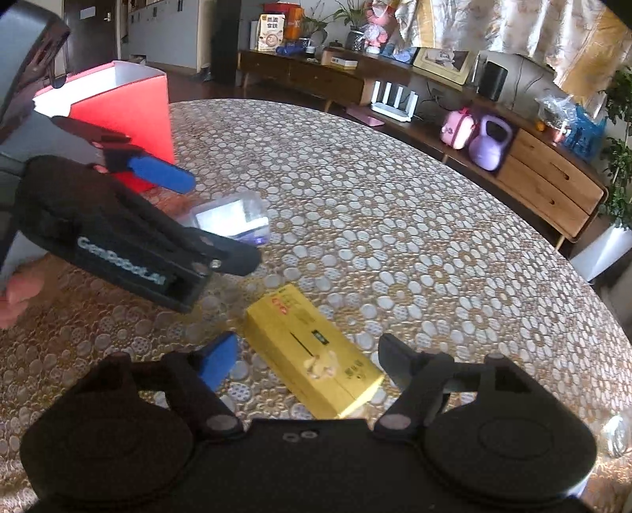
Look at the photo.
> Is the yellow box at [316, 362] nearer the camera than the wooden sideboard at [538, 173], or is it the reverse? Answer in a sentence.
When the yellow box at [316, 362] and the wooden sideboard at [538, 173] are compared by distance to the camera, the closer is the yellow box.
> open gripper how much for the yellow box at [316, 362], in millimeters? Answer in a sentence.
The yellow box at [316, 362] measures 39 mm across.
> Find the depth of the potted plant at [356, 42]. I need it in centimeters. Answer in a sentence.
Along the camera's viewing axis, the potted plant at [356, 42] is 136 cm out.
